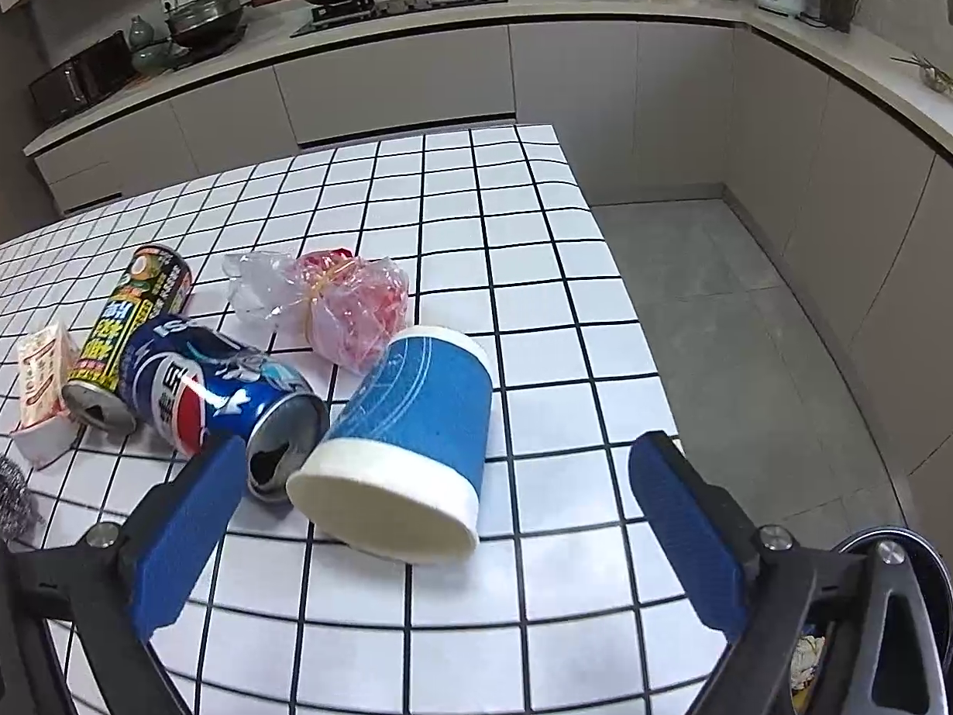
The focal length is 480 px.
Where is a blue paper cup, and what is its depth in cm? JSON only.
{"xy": [405, 447], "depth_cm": 15.6}
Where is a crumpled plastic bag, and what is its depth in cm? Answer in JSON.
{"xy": [332, 300], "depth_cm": 23.8}
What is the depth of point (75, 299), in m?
0.373
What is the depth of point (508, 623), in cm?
15.5
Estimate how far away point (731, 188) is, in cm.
163.7
